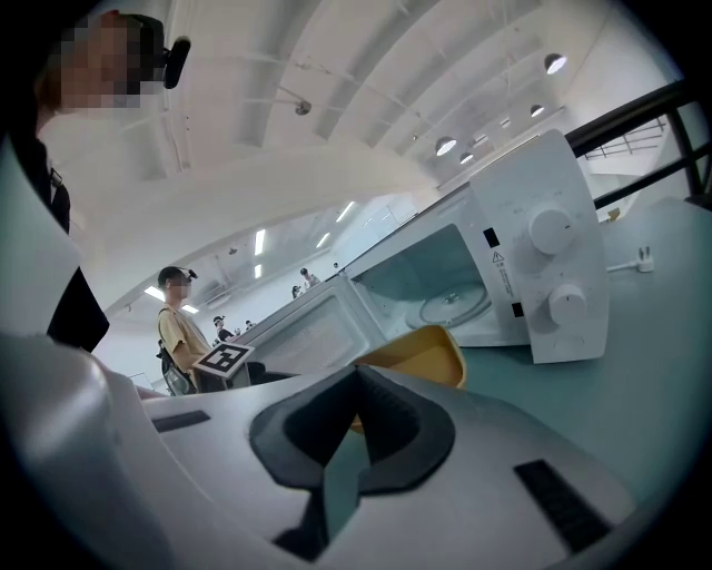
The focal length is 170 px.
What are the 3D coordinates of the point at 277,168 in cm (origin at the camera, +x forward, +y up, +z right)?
(221.2, 182.8, -129.0)

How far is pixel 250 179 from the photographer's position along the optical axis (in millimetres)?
1938

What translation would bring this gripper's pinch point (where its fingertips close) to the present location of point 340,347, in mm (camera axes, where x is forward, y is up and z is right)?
(287, -103, -37)

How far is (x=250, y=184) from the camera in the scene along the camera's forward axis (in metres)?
1.929

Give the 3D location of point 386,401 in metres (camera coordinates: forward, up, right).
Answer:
(0.076, -0.060, 0.014)

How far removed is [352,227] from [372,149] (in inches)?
109.13

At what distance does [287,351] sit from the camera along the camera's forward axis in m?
0.338

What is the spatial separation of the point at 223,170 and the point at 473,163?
257.92 inches

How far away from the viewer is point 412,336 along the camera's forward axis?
22.5 cm

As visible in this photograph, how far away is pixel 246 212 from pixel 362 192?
2205 mm

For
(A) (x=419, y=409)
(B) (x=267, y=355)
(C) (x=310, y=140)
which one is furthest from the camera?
(C) (x=310, y=140)

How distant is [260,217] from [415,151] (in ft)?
15.879

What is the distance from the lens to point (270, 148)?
2.199 metres

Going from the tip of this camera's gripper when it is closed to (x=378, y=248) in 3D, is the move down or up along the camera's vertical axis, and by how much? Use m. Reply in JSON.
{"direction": "up", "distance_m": 0.115}

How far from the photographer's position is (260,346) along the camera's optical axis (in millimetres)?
312

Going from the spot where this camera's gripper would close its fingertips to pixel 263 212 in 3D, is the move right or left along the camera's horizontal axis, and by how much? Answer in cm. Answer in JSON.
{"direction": "left", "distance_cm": 127.5}

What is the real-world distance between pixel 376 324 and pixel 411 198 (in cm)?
534.1

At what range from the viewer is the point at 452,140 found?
252.4 centimetres

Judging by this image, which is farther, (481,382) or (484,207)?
(481,382)

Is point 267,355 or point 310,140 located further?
point 310,140

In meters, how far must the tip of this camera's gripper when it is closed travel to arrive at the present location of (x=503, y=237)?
0.180

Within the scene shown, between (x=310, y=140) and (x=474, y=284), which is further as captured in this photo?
(x=310, y=140)

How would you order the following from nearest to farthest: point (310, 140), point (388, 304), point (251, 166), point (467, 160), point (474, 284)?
point (474, 284) < point (388, 304) < point (251, 166) < point (310, 140) < point (467, 160)

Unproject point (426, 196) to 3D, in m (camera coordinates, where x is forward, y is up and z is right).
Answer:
(4.903, 2.841, 2.205)

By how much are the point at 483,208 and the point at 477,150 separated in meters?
6.505

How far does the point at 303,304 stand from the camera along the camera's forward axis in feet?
1.190

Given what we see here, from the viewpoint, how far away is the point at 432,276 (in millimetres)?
503
